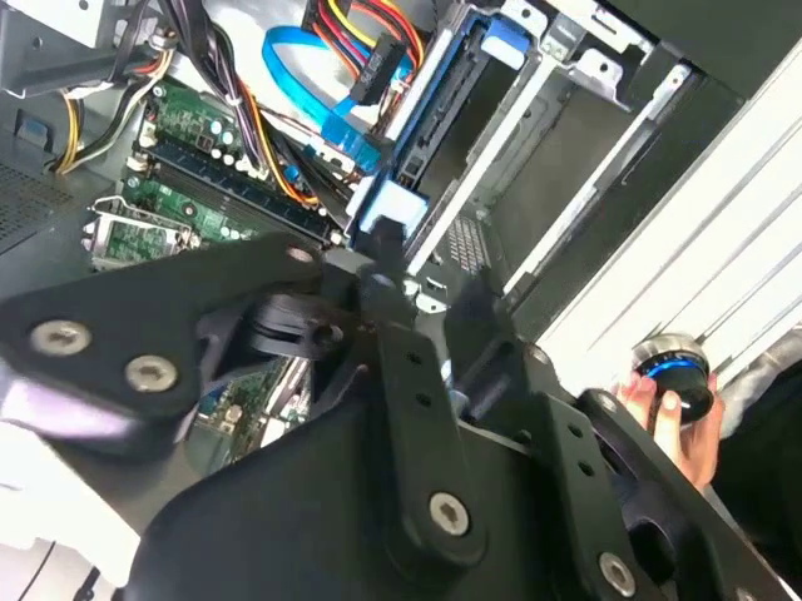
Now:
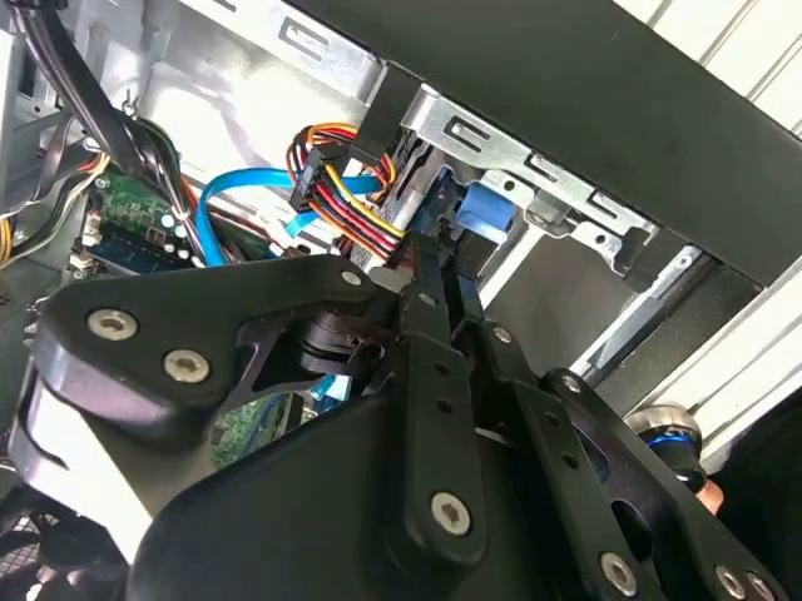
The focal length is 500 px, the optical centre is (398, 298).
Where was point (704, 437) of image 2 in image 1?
[712, 368]
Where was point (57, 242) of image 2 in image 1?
[113, 153]
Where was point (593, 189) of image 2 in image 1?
[596, 5]
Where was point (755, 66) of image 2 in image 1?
out of view
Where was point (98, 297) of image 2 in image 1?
on the gripper
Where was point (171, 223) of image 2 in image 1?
[218, 129]
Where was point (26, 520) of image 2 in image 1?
hidden
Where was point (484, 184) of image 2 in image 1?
[504, 14]
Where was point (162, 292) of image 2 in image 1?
on the gripper
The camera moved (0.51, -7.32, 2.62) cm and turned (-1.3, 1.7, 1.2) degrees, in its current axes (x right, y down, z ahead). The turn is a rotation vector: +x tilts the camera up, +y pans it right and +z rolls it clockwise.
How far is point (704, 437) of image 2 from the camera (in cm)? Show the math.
In image 1: (712, 368)
Lens distortion: small
With the camera's turn undone = (712, 368) rotated by (1.3, -1.7, -1.2) degrees = (692, 349)
Disparity in y = 349 - 437 = -88 px
Pixels from centre = 349 - 298 = 51 px
Depth = (focal length · move down - pixels from centre · move ahead) / disparity = (500 · (-7.32) - 51 · 2.62) / (-88) = (-3660 - 133.62) / (-88) = -3793.62 / (-88) = 43.1 cm
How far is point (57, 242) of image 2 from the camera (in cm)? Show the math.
In image 1: (113, 153)
Lens distortion: small
With the camera's turn undone = (113, 153) rotated by (1.3, -1.7, -1.2) degrees = (88, 144)
Disparity in y = 144 - 242 = -98 px
Pixels from centre = 144 - 298 = -154 px
Depth = (focal length · move down - pixels from centre · move ahead) / disparity = (500 · (-7.32) - (-154) · 2.62) / (-98) = (-3660 - (-403.48)) / (-98) = -3256.52 / (-98) = 33.2 cm
